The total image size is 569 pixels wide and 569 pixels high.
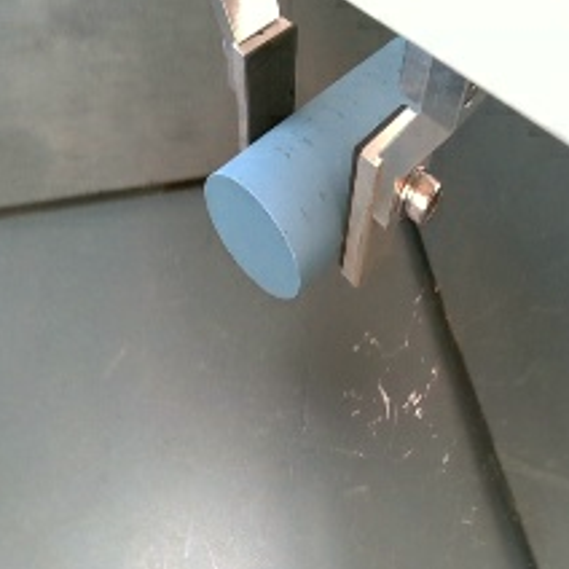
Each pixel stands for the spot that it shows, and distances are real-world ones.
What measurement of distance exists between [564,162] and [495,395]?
8.8cm

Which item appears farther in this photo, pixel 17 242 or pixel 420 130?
pixel 17 242

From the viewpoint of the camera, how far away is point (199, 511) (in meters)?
0.188

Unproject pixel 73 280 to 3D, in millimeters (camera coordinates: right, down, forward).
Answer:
(-126, -2, 249)

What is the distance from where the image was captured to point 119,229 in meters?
0.267

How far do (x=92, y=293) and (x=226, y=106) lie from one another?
119 mm

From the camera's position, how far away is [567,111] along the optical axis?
6.5 centimetres

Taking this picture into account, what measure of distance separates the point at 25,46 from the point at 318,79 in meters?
0.180

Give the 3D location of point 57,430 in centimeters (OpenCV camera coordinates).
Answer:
(-11.3, 5.5, 20.7)

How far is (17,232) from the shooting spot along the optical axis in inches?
10.55

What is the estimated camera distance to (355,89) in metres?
0.149

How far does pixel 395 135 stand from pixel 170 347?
15.8 cm

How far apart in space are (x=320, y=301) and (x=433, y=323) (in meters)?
0.062

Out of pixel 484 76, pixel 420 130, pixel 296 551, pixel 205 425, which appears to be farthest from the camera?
pixel 205 425

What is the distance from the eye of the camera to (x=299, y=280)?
0.406 feet

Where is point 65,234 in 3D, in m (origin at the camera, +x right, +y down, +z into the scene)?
(-0.139, -0.024, 0.266)

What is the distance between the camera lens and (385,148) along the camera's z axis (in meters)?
0.109

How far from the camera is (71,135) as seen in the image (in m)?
0.264

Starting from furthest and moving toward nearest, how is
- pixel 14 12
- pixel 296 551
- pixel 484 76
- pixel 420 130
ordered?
pixel 14 12 → pixel 296 551 → pixel 420 130 → pixel 484 76

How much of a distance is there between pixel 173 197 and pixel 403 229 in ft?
0.491

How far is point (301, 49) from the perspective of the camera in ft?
0.874

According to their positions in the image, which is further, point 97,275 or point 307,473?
point 97,275

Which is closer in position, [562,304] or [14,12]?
[562,304]
